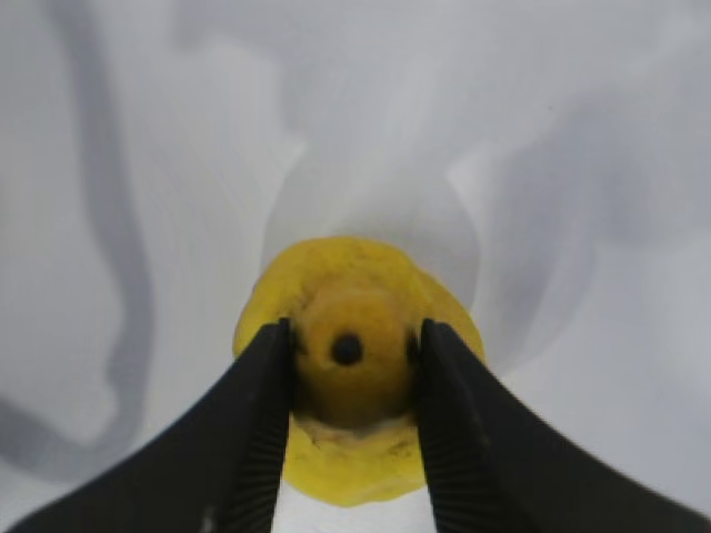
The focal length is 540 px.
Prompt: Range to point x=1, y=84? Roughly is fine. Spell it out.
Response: Nineteen centimetres.

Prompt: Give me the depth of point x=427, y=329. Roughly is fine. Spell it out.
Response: Eleven centimetres.

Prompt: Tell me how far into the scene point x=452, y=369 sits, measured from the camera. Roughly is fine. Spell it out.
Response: Ten centimetres.

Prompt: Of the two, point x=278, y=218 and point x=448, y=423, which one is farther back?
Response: Point x=278, y=218.

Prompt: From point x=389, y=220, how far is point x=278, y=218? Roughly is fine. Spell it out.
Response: Four centimetres.

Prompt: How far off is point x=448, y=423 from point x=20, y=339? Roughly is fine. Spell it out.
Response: Seventeen centimetres.

